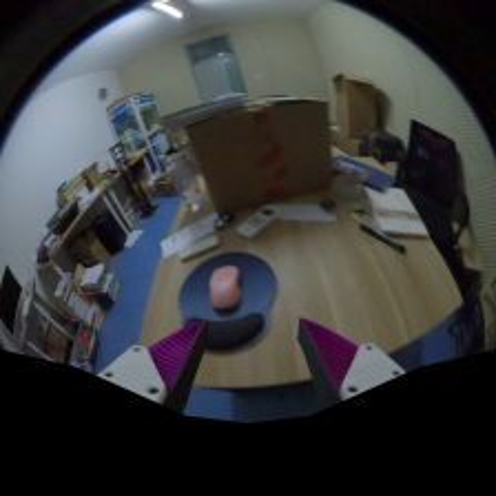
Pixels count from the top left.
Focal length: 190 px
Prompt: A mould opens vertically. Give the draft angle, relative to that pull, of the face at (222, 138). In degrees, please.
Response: 2

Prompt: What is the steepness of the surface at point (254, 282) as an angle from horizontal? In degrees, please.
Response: 1

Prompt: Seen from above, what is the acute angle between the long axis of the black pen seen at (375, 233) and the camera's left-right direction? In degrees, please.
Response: 52

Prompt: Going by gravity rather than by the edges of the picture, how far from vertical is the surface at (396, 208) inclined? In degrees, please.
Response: 89

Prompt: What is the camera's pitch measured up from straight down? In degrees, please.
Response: 46

